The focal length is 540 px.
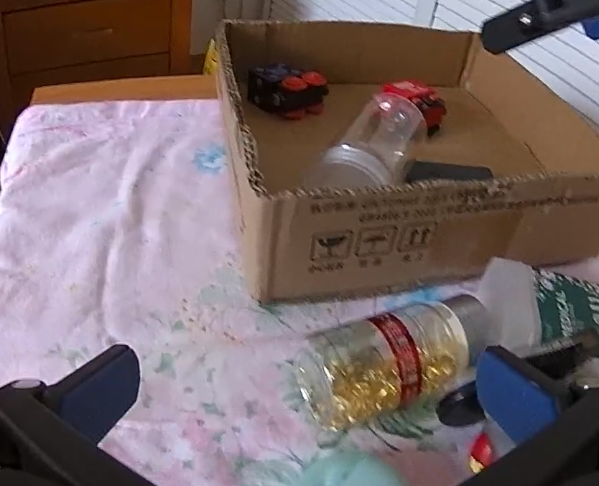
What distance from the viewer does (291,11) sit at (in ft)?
4.519

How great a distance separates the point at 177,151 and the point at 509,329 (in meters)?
0.266

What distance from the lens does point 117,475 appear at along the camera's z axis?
68 mm

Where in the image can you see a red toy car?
(419, 100)

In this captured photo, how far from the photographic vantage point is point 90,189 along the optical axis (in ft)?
1.135

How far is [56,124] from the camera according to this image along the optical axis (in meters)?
0.397

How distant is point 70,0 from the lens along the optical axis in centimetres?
94.2

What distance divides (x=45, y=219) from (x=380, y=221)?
0.212m

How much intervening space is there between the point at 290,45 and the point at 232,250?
212mm

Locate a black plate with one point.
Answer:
(448, 172)

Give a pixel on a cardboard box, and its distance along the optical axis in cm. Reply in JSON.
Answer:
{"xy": [459, 230], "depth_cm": 28.3}

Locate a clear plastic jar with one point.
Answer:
(373, 143)

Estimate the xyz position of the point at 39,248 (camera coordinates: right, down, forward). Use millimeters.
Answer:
(-159, 4, 301)

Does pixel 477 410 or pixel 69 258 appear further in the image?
pixel 69 258

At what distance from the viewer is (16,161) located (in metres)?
0.359

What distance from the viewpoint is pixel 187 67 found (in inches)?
46.53

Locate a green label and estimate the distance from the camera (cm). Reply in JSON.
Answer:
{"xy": [567, 310], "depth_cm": 25.4}

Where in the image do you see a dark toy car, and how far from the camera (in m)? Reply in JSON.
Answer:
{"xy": [288, 87], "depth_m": 0.394}

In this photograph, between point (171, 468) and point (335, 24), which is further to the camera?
point (335, 24)

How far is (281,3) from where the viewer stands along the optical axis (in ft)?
4.673

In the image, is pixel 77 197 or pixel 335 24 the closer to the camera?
pixel 77 197

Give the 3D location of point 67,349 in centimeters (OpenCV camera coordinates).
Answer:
(-11.9, 5.5, 25.3)

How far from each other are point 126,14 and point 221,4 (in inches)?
21.44
